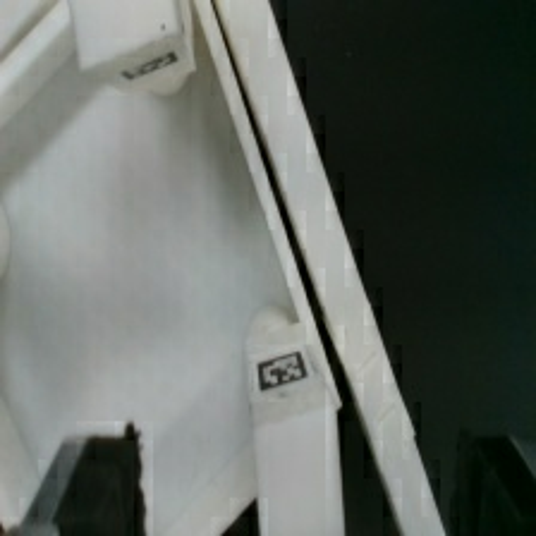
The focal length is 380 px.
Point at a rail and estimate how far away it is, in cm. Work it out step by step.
Position in the image: (300, 192)
Endpoints: (312, 274), (353, 260)
Size in pixels = sqrt((353 - 312)^2 + (274 - 260)^2) = 43 px
True size ≈ 2.1 cm
Depth = focal length * true size / size in pixels = 380 * 2.1 / 43 = 18.6 cm
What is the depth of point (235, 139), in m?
0.20
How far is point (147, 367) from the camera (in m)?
0.21
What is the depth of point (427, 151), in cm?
22.1
